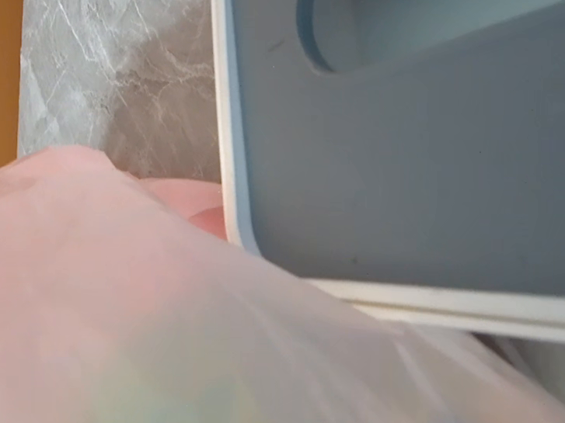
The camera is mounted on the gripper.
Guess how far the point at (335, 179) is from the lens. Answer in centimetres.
12.0 centimetres
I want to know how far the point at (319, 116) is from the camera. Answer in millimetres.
122 millimetres
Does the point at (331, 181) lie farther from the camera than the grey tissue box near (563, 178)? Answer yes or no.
yes
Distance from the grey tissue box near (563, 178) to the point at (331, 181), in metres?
0.044 metres
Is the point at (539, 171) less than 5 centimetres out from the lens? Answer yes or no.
no
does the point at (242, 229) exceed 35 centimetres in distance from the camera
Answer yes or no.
no
